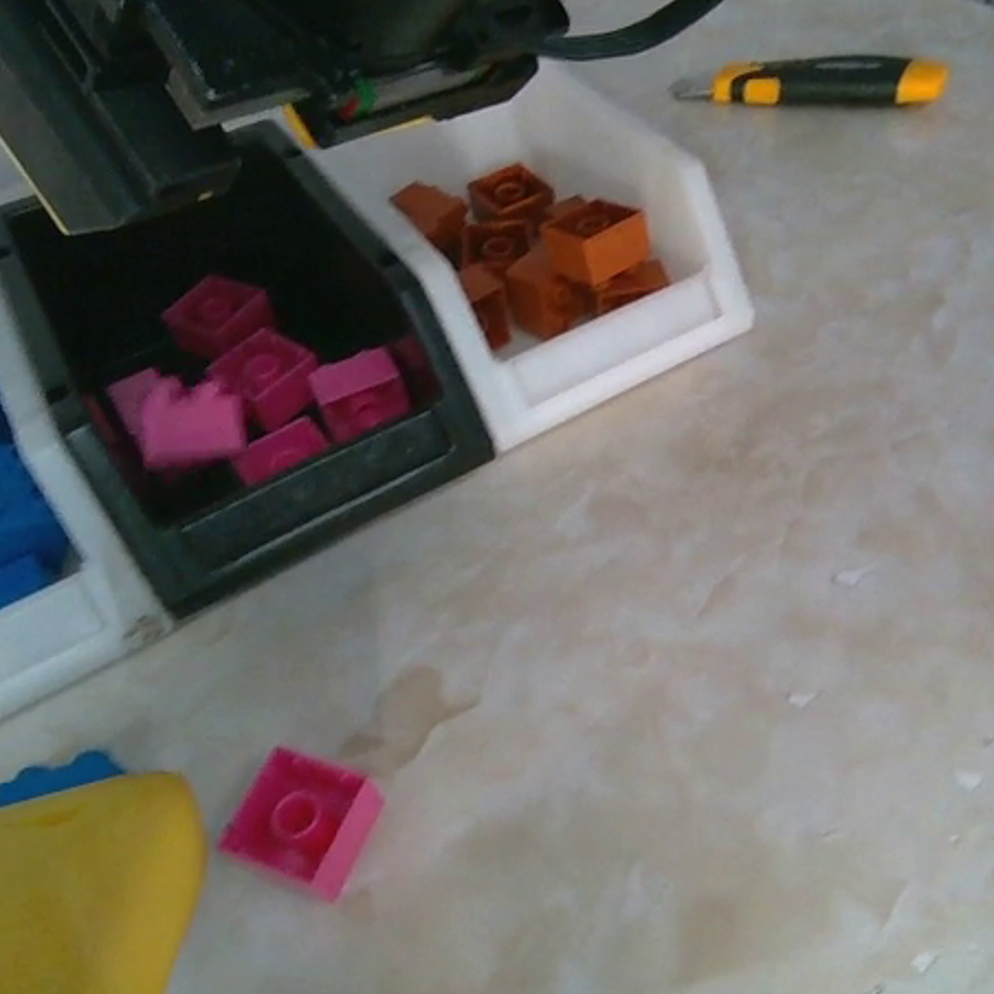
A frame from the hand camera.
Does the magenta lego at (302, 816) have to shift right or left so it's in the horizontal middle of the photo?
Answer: right
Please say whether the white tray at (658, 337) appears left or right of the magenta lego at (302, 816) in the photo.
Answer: right
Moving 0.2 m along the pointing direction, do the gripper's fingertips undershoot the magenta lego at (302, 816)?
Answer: Nope.
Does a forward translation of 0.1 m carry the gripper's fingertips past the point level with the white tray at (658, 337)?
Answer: Nope.
